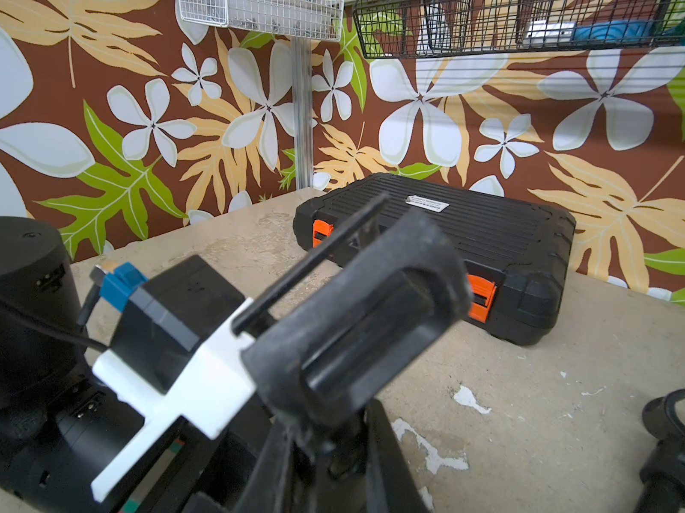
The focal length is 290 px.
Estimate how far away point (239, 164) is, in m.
0.700
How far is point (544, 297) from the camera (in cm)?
28.4
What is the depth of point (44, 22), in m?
0.403
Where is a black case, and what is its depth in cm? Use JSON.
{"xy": [469, 230], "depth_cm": 39.1}
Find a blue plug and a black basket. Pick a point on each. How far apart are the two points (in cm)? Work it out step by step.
Blue plug: at (121, 280), depth: about 9.8 cm
Black basket: at (492, 26), depth: about 44.6 cm
Difference across the image: about 47.5 cm
Depth difference = 44.6 - 9.8 = 34.8 cm
Straight-line distance = sqrt(difference across the image^2 + depth difference^2) = sqrt(47.5^2 + 34.8^2) = 58.9 cm
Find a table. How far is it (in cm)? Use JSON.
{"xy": [581, 364], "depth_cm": 30.3}
